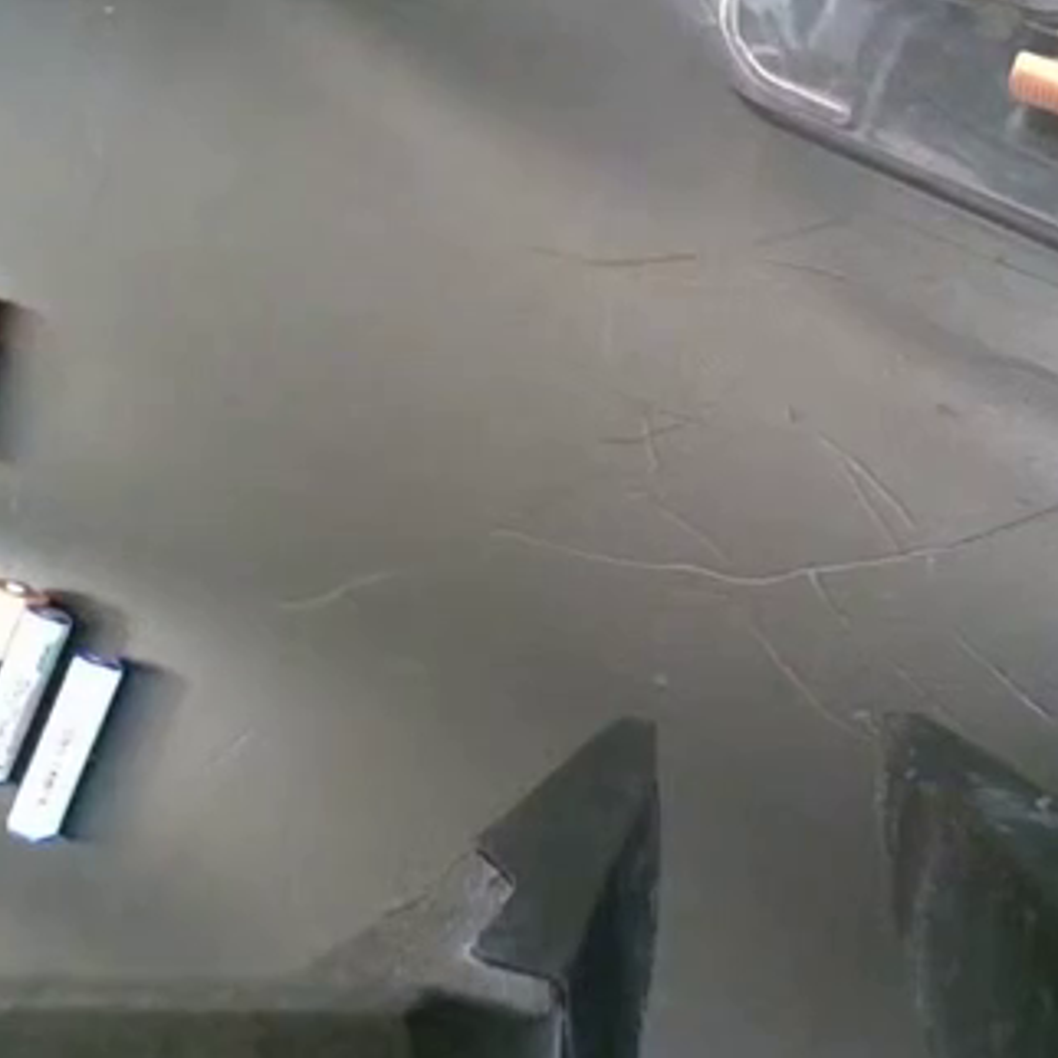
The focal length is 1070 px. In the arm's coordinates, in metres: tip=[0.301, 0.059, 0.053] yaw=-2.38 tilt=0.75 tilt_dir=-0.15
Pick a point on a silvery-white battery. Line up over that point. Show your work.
Silvery-white battery: at (73, 724)
Where the gripper would land: (913, 778)
Error right in the image ≈ -0.182 m
Error up in the image ≈ 0.013 m
Image right, in the arm's axes = (cos(yaw), sin(yaw)) = (cos(-2.38), sin(-2.38)) = (-0.724, -0.690)
Image up, in the arm's axes = (-sin(yaw), cos(yaw)) = (0.690, -0.724)
Move = error right × image right + error up × image up = -0.182 × (-0.724, -0.690) + 0.013 × (0.690, -0.724) = (0.141, 0.116) m
Target = tip + move = (0.301, 0.059) + (0.141, 0.116) = (0.442, 0.175) m
Length of the move = √(0.141² + 0.116²) = 0.183 m
Lined up before moving (within 0.02 m)? 0.183 ≥ 0.02, so no
